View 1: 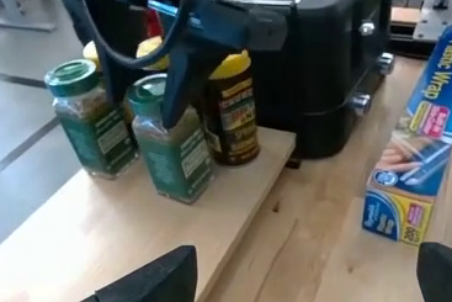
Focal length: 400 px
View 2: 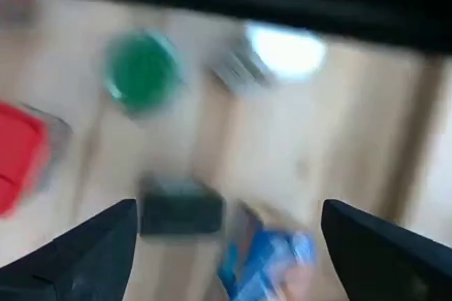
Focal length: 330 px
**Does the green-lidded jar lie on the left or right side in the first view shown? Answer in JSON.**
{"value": "left"}

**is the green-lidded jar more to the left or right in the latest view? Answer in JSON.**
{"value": "left"}

